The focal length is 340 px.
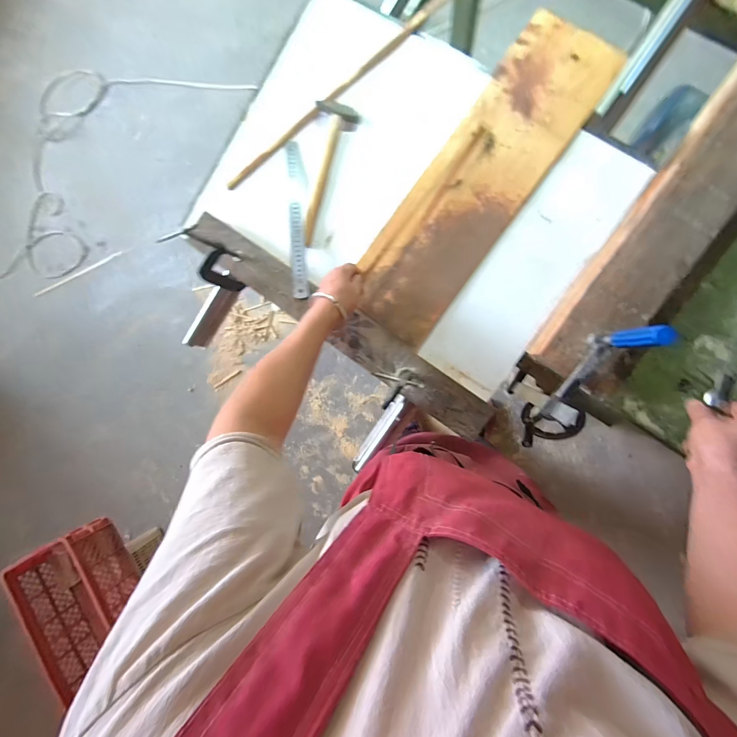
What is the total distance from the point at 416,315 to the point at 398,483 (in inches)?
16.25

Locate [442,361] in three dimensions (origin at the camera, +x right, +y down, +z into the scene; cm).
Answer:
(14.3, -1.4, 65.8)

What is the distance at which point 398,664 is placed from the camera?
0.173 m

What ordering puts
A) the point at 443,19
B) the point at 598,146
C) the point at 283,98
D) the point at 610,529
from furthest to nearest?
the point at 610,529 → the point at 443,19 → the point at 283,98 → the point at 598,146

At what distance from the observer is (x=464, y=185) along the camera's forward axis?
640 millimetres

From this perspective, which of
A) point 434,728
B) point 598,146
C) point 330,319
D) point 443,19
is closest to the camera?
point 434,728

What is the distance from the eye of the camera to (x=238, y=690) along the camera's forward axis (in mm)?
153

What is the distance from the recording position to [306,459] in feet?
5.129

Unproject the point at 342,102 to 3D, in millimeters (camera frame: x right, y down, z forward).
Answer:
(-51, -520, 665)

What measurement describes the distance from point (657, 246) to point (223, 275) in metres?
0.808

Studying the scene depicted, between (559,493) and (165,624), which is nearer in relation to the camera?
(165,624)

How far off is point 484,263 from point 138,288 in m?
1.683

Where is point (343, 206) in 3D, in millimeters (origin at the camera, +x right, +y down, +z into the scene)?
(-53, -334, 701)

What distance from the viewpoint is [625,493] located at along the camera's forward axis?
1.323 metres

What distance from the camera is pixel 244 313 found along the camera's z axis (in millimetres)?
1519

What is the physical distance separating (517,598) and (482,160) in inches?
27.09

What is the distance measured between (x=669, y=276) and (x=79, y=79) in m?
2.390

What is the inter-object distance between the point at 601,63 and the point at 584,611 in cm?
81.8

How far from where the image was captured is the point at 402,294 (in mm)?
646

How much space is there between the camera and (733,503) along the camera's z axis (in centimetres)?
39.0

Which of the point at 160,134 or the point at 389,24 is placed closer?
the point at 389,24

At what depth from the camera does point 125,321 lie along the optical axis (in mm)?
1668

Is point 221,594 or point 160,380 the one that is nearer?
point 221,594
